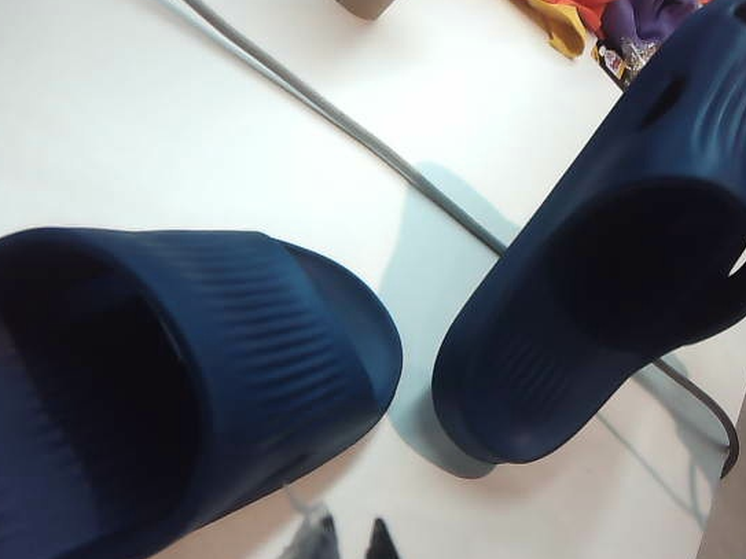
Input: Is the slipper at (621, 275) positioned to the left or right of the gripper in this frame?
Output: Right!
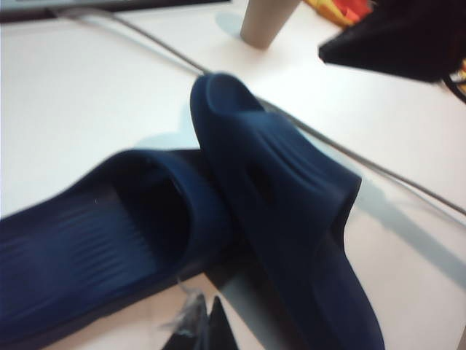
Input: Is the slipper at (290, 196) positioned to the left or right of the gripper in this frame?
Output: Right!
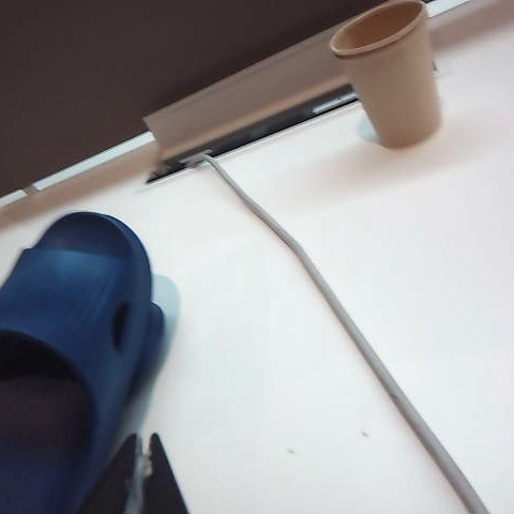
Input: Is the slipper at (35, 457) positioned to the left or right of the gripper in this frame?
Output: Left!
